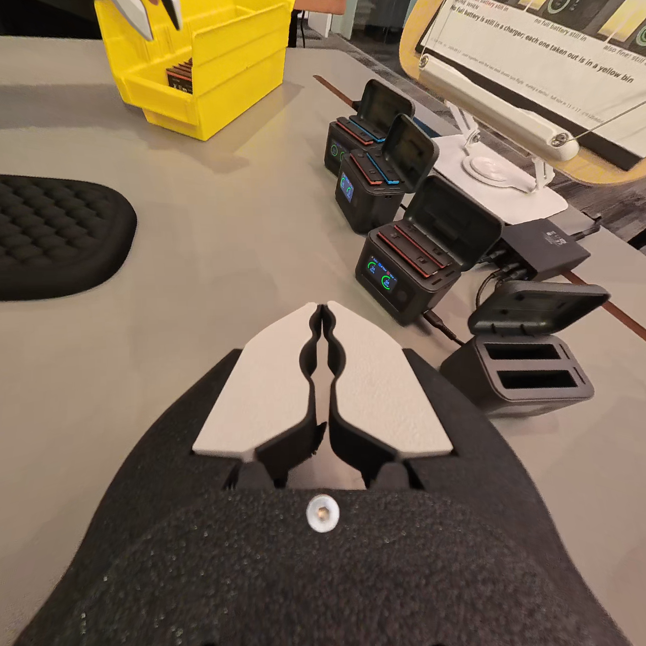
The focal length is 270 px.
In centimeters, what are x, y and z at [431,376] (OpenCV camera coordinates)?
(3.4, 1.7, 8.4)

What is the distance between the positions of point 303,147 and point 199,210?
0.198 m

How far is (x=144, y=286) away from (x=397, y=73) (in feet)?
12.598

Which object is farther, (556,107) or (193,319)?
(556,107)

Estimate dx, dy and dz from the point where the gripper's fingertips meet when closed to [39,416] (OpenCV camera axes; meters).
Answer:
(-0.168, 0.064, 0.016)

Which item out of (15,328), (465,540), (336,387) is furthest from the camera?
(15,328)

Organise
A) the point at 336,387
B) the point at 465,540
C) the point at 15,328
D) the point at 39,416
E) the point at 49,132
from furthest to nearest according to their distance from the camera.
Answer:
the point at 49,132 → the point at 15,328 → the point at 39,416 → the point at 336,387 → the point at 465,540

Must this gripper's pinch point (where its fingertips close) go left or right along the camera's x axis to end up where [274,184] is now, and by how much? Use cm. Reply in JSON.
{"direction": "left", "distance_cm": 5.8}

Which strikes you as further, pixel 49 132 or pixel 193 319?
pixel 49 132

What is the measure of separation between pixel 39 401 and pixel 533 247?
441 mm

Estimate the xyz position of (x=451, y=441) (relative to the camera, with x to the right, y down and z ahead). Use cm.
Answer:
(3.1, 2.9, 6.6)

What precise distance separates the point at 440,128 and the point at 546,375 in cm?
52.5

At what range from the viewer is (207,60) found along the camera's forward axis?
291mm

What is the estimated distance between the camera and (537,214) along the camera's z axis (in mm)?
383

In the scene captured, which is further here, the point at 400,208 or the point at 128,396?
the point at 400,208

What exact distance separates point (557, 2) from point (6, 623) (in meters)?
0.581

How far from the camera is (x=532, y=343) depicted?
18.8 cm

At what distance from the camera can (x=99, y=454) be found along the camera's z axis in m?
0.155

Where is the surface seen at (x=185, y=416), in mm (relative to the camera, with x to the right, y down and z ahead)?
(-36, 25, 72)

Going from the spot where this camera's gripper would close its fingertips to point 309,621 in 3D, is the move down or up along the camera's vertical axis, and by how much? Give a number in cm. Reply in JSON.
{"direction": "down", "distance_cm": 5.1}

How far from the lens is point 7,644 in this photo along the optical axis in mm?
114

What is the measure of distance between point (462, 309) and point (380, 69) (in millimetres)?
3826

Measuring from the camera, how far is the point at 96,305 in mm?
204

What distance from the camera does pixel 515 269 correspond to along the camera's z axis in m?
0.290

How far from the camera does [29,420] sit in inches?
6.22

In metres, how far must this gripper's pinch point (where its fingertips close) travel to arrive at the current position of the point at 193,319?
0.121

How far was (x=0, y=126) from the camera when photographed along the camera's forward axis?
29.8cm
